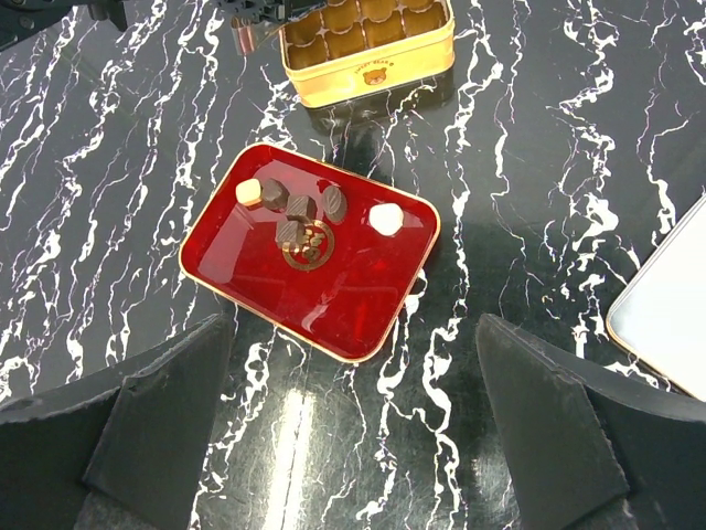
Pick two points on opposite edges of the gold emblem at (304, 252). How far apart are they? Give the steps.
True size ≈ 5.2 cm
Edge pixels: (291, 265), (330, 230)
Apparent size = √((330 - 291)² + (265 - 230)²) = 52 px
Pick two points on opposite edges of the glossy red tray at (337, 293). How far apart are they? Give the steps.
True size ≈ 16.7 cm
Edge pixels: (269, 319), (345, 171)
Apparent size = √((345 - 269)² + (319 - 171)²) = 166 px
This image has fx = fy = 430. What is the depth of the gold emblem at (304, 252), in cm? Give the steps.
Depth = focal length × true size / apparent size = 430 × 5.2 / 52 = 43.0 cm
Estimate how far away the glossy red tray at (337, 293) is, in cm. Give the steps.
Depth = focal length × true size / apparent size = 430 × 16.7 / 166 = 43.3 cm
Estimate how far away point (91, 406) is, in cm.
7.4
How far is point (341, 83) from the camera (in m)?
0.47
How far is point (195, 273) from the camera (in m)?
0.46
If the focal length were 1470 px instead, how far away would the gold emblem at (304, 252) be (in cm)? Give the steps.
Depth = focal length × true size / apparent size = 1470 × 5.2 / 52 = 147.0 cm
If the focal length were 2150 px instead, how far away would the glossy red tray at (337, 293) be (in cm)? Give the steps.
Depth = focal length × true size / apparent size = 2150 × 16.7 / 166 = 216.3 cm
